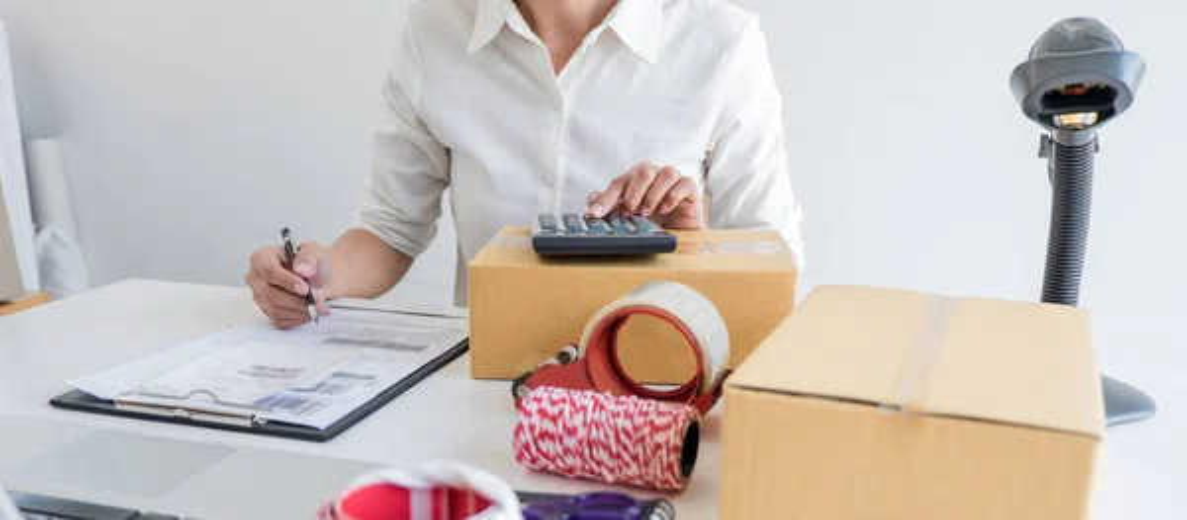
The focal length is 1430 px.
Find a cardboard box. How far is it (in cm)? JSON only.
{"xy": [582, 287], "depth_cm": 111.8}
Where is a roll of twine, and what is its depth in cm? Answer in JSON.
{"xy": [608, 437], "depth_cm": 92.7}
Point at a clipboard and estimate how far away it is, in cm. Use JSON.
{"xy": [248, 414], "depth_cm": 105.3}
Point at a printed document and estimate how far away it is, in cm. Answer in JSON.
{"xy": [287, 368], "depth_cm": 115.6}
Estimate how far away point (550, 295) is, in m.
1.12
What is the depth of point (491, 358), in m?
1.15
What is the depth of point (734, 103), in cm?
154.7
